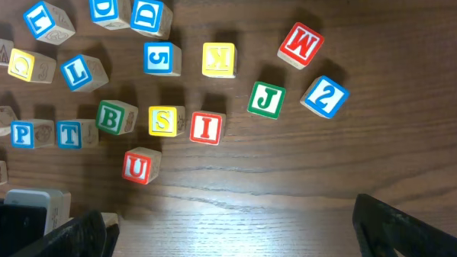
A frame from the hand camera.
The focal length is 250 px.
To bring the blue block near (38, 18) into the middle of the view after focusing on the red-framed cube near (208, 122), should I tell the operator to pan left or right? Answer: Left
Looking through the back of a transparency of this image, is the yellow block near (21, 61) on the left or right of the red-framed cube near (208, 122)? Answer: Right
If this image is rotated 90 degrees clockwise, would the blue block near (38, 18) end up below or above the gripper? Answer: Above
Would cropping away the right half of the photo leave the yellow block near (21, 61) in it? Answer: Yes
